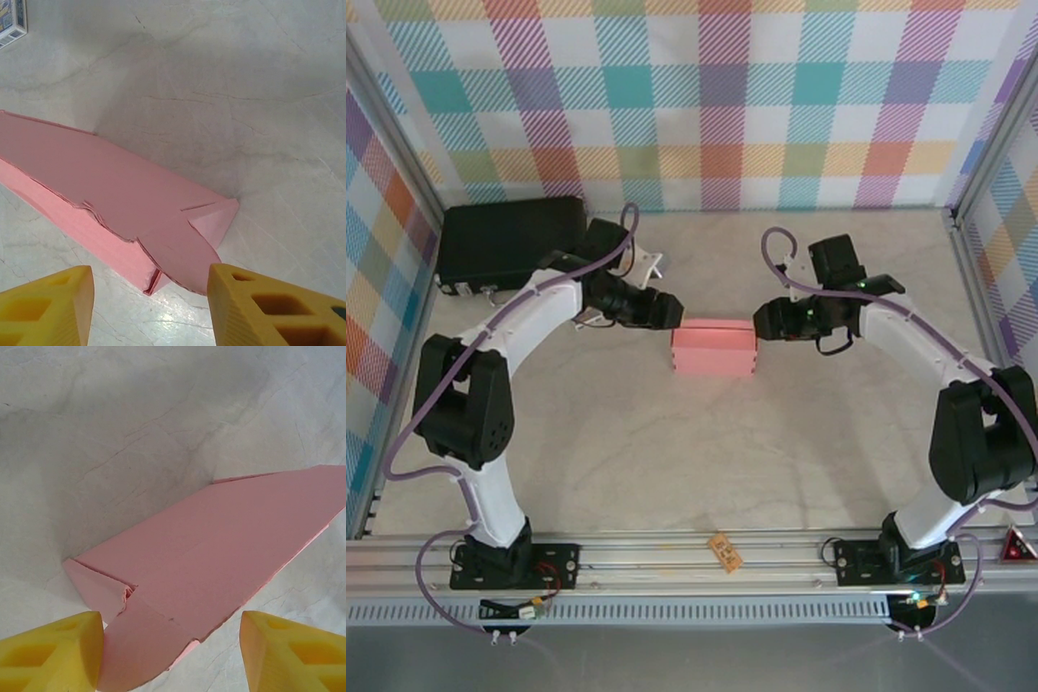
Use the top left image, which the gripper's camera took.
is the small printed carton at (x=4, y=22) more right than the gripper fingers
Answer: No.
What advance is still needed to bring the fingertips level with the small printed carton at (x=4, y=22)? Tell me briefly.
Answer: Estimated 12.2 in.
